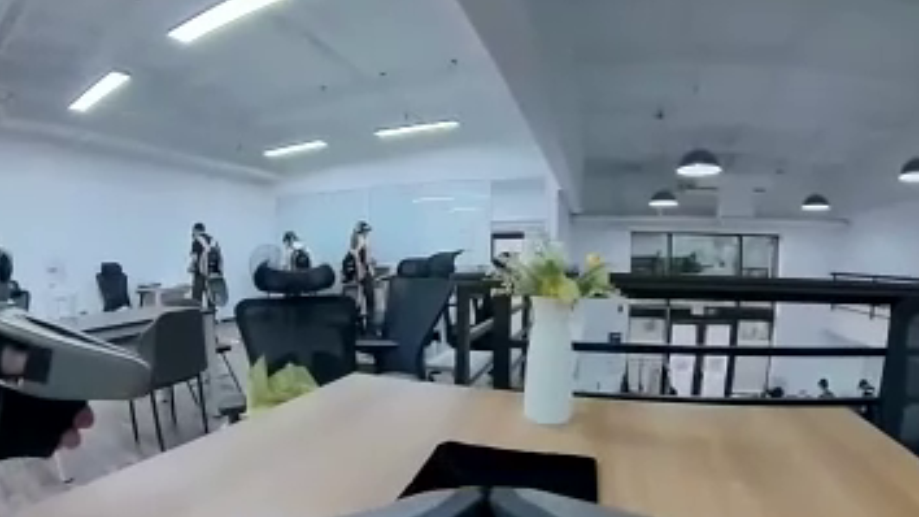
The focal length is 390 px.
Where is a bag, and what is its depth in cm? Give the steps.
Location: (504, 471)
Opposite edges: (419, 470), (596, 472)
Apparent span = sqrt((596 - 419)^2 + (472 - 470)^2) = 177 px
True span: about 24.8 cm
Distance = focal length * true span / apparent span = 390 * 24.8 / 177 = 54.6 cm
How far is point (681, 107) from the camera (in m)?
4.56
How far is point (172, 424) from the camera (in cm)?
206.8
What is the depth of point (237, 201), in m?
5.61
